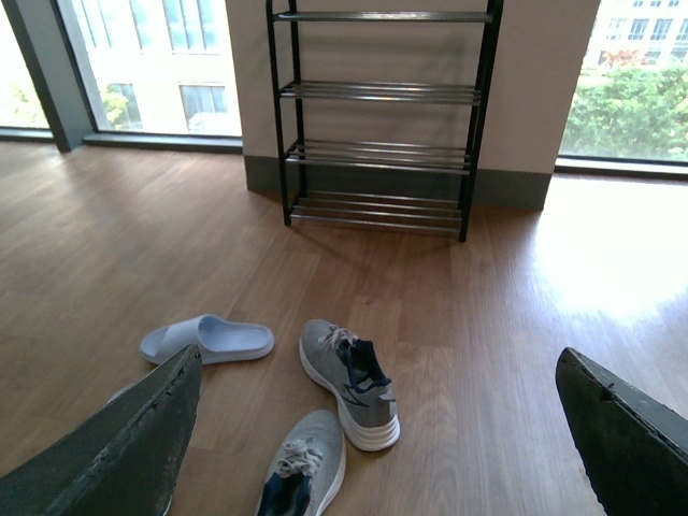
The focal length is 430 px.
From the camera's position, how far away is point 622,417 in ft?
0.254

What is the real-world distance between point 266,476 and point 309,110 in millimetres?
1028

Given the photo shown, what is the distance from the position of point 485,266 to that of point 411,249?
0.189 meters

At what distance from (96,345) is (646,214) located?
1523mm

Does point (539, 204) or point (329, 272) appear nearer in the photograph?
point (329, 272)

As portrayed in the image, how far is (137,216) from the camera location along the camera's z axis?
4.152 ft

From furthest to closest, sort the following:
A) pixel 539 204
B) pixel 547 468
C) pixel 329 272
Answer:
pixel 539 204, pixel 329 272, pixel 547 468

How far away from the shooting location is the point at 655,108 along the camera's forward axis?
1.481 meters

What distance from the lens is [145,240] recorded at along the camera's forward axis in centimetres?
115.3

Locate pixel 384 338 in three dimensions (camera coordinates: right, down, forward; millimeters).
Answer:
(79, 148, 841)

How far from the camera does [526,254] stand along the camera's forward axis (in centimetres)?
109.9

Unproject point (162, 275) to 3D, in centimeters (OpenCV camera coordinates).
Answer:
(-43.2, 3.1, 101.6)

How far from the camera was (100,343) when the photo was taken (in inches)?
32.82

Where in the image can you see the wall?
(538,87)

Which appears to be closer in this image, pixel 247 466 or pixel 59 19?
pixel 247 466

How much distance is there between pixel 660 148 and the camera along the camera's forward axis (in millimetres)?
1548

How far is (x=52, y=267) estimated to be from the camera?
104.0 cm

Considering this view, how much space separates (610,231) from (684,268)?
0.207 m
